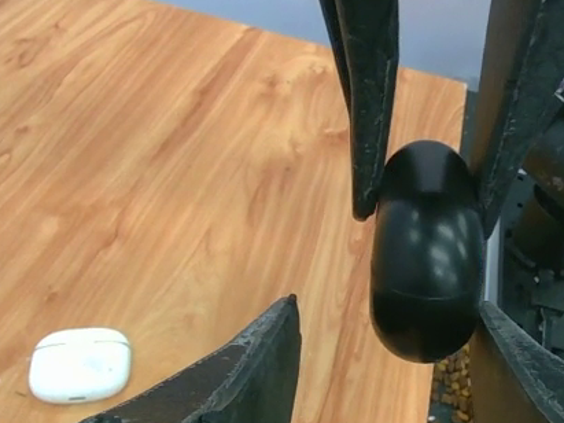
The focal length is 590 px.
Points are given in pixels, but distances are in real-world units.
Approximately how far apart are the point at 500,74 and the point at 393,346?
0.217ft

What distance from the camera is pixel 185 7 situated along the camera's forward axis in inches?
30.88

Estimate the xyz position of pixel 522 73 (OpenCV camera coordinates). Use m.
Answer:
(0.051, -0.030, 0.121)

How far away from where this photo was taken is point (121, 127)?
558 millimetres

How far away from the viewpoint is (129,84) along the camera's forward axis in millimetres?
605

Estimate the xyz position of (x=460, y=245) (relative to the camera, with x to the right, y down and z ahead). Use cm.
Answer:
(3.6, 0.7, 11.7)

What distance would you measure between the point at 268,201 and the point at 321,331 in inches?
5.30

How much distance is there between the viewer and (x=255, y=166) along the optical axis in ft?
1.755

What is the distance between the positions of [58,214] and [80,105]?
13.7cm

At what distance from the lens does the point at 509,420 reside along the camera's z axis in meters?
0.092

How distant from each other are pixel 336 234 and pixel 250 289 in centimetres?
8.9

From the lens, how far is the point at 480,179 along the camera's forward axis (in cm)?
13.9

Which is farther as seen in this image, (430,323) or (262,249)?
(262,249)

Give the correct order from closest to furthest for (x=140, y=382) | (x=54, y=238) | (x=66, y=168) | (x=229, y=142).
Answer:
(x=140, y=382) < (x=54, y=238) < (x=66, y=168) < (x=229, y=142)

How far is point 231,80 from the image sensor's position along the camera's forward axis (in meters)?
0.628

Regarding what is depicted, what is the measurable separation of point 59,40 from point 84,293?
32.5cm

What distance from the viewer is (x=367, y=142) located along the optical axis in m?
0.138

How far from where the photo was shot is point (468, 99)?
663 mm

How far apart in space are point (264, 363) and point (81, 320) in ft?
1.107

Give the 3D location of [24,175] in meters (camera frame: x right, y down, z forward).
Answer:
(-0.196, -0.027, 0.504)

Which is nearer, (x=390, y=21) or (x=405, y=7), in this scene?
(x=390, y=21)

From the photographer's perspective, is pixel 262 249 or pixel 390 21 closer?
pixel 390 21

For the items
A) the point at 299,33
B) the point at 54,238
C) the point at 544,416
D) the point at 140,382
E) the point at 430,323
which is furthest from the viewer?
the point at 299,33
